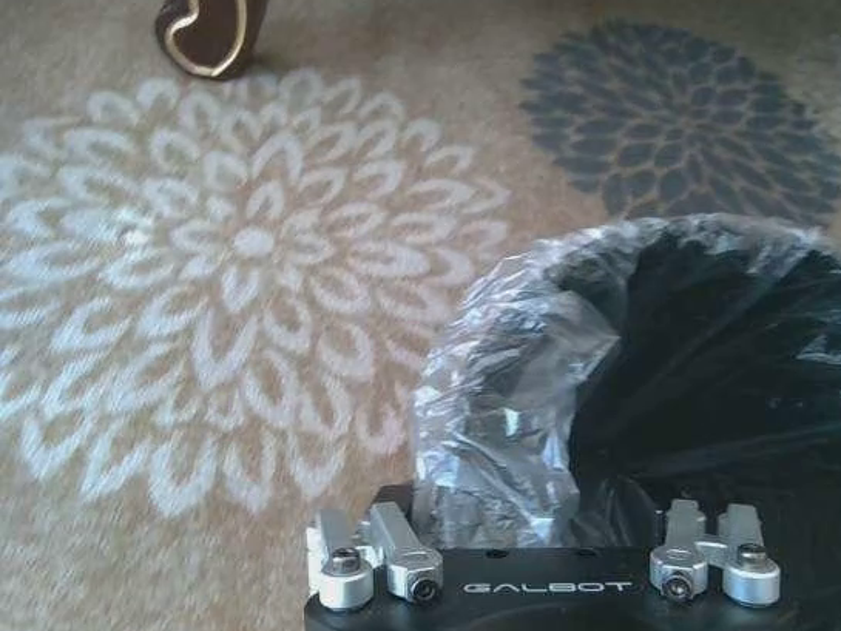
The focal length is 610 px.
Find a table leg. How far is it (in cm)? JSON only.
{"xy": [207, 23], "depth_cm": 53.1}
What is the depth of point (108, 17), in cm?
59.0
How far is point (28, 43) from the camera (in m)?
0.554
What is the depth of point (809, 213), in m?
0.642
